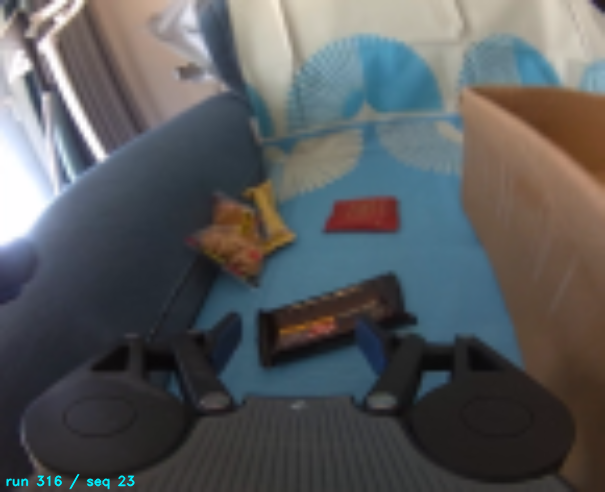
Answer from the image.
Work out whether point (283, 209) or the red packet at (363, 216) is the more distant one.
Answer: point (283, 209)
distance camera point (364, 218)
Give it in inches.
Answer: 11.7
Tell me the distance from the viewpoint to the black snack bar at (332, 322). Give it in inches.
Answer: 7.9
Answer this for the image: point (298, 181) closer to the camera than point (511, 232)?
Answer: no
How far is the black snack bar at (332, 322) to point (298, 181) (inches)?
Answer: 10.5
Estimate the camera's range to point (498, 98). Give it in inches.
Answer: 7.2
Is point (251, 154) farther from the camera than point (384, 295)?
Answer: yes
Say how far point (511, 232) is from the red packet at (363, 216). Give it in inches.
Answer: 6.5
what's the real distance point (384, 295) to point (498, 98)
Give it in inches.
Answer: 8.4
